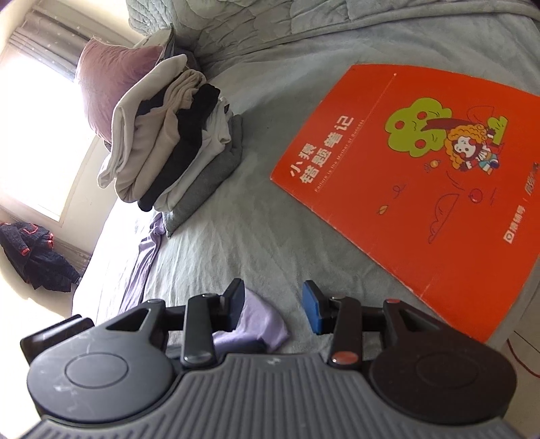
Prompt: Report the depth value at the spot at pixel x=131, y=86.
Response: 59.3 centimetres.

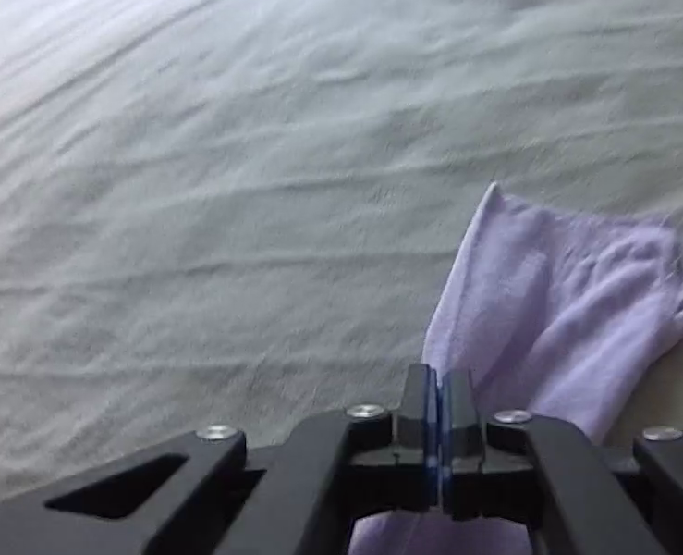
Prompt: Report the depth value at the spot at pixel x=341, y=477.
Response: 8.9 centimetres.

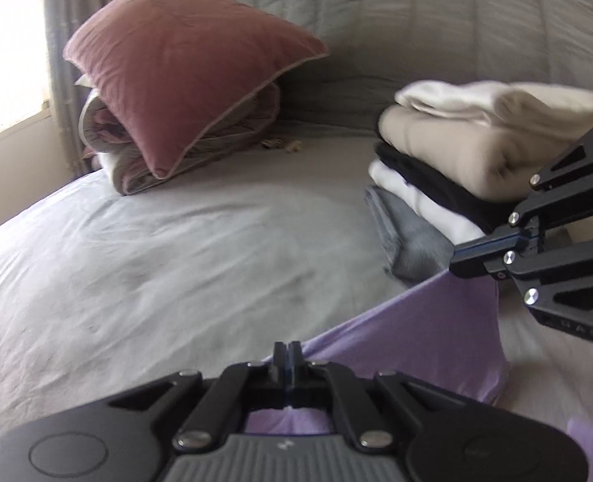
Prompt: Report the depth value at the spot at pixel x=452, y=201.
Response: 21.7 centimetres.

